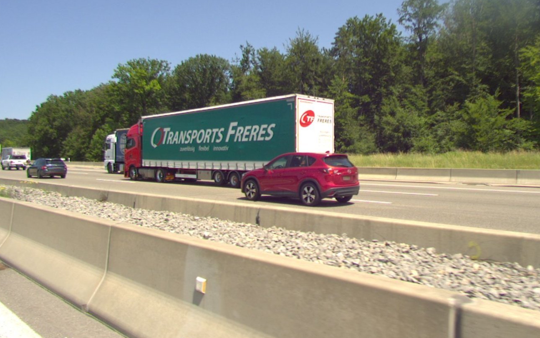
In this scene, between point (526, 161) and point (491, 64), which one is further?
point (491, 64)

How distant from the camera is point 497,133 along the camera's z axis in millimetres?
44476

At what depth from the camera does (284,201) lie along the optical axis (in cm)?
1471

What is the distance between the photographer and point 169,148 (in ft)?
81.6

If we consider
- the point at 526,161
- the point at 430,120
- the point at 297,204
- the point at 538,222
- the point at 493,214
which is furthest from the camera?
the point at 430,120

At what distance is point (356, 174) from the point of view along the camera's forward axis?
1126 centimetres

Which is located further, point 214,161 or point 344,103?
point 214,161

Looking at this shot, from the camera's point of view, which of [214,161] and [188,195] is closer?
[188,195]

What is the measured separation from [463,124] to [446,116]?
7762mm

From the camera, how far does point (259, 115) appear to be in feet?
62.3

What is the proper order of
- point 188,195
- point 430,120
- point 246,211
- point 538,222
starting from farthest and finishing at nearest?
1. point 430,120
2. point 188,195
3. point 246,211
4. point 538,222

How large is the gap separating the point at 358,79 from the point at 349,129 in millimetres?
63093

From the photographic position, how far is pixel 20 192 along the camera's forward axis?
11.2 meters

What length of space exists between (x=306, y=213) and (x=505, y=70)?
207ft

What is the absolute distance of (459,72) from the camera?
68.2 m

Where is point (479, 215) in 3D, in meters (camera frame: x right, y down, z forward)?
(5.29, 1.15, 10.13)

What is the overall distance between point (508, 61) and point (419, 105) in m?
14.3

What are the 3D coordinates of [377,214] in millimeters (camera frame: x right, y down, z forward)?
(2767, 1152, 10574)

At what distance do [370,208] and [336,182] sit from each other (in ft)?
4.46

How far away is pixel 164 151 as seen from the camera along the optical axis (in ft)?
82.6

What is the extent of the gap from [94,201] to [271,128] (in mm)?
10062

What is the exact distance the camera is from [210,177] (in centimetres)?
2198

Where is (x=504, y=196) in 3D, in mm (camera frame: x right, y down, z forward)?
(8998, 1031, 15295)
